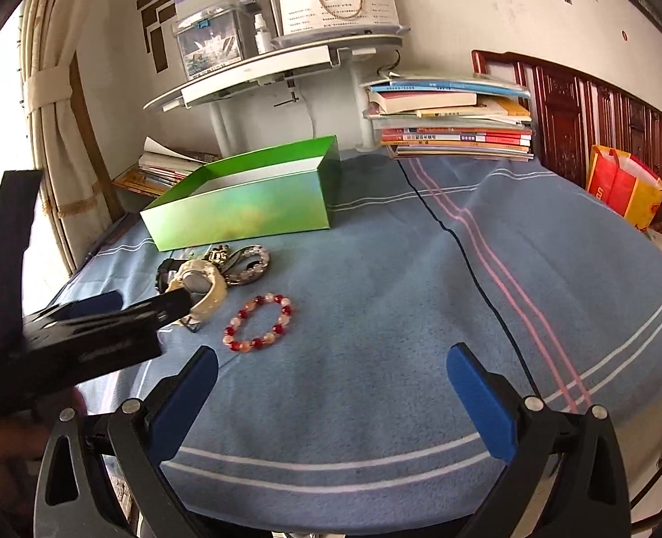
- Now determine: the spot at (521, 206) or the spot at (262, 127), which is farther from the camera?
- The spot at (262, 127)
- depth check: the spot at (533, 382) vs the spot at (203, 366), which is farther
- The spot at (533, 382)
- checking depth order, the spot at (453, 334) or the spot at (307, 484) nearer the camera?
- The spot at (307, 484)
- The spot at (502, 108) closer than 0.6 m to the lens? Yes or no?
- Yes
